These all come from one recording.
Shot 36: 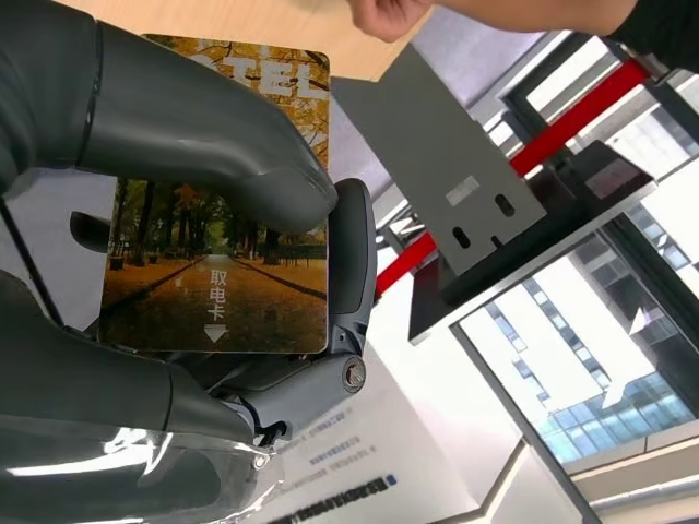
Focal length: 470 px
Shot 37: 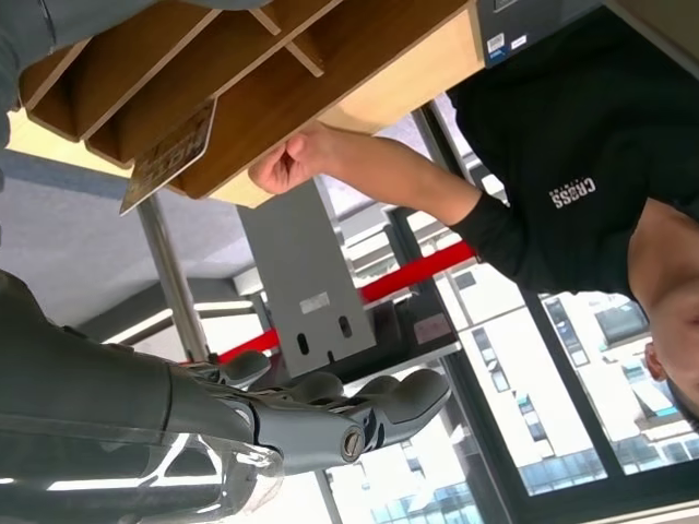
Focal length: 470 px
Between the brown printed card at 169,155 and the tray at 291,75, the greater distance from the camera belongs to the tray.
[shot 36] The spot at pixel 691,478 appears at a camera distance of 325 centimeters.
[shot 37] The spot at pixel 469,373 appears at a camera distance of 337 centimeters.
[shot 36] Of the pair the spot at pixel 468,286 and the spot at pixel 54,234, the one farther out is the spot at pixel 54,234.
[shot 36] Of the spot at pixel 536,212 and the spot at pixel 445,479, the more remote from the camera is the spot at pixel 445,479.
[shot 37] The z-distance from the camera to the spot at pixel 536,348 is 333 centimeters.
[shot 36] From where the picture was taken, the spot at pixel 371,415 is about 318 centimeters away.
